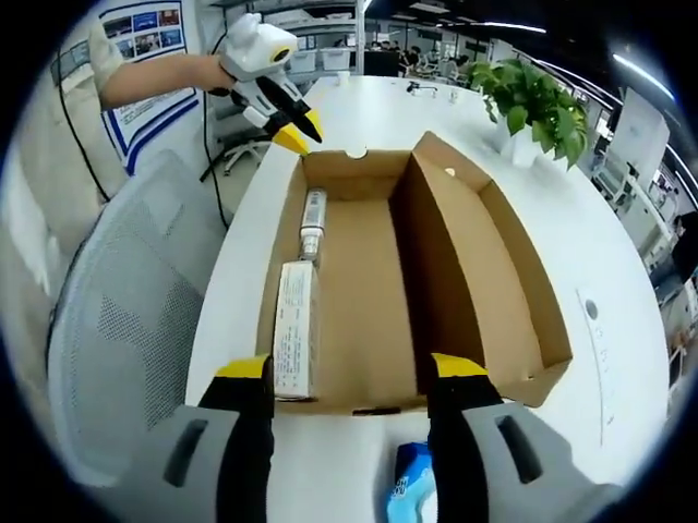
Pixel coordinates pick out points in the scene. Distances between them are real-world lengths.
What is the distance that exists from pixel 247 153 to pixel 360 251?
226.7 centimetres

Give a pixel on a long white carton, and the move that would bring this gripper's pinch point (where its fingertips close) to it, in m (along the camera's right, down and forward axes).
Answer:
[292, 338], offset (-0.054, 0.006, 0.035)

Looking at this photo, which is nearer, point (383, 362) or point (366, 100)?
point (383, 362)

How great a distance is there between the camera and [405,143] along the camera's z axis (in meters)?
0.485

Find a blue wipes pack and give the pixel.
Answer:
[412,490]

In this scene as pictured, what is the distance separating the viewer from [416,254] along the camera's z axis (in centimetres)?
26.6

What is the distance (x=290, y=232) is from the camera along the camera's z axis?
9.34 inches

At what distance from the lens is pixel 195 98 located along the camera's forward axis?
50.78 inches

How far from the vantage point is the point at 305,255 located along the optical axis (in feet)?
0.863

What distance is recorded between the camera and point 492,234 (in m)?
0.273

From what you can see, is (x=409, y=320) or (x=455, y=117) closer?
(x=409, y=320)

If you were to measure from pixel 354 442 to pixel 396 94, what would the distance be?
1147 millimetres

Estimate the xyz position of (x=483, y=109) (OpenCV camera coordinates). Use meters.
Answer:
(0.672, -0.744, 0.828)

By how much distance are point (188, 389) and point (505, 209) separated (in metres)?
0.484

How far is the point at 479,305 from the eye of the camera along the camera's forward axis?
151 millimetres

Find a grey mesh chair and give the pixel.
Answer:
(120, 326)

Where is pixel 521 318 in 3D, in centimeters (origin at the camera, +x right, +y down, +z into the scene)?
(19.1, 6.8, 19.6)

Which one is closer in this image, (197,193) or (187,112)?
(197,193)

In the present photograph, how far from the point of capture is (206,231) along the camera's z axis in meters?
0.295

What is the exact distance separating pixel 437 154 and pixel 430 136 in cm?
3.1

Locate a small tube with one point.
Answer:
(313,223)

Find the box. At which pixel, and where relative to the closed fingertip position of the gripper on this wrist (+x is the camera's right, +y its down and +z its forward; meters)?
(360, 295), offset (0.000, -0.013, 0.124)
